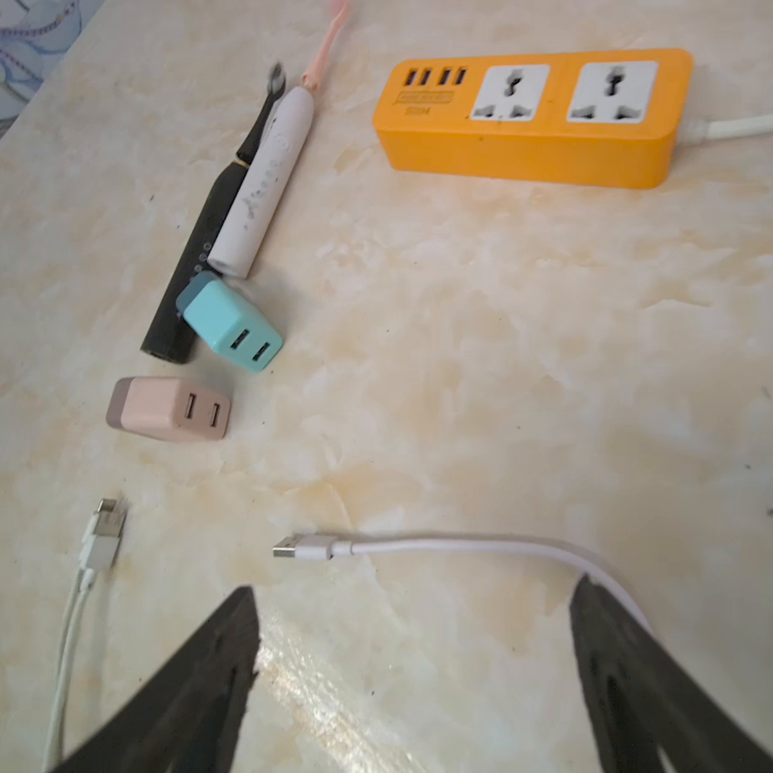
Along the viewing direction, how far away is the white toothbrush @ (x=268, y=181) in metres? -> 0.286 m
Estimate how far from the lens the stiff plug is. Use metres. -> 0.210 m
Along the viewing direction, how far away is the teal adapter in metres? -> 0.224 m
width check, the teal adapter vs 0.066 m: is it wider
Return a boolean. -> false
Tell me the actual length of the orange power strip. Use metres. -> 0.155 m
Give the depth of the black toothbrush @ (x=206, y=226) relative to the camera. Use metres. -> 0.285 m
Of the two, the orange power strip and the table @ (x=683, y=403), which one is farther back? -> the orange power strip
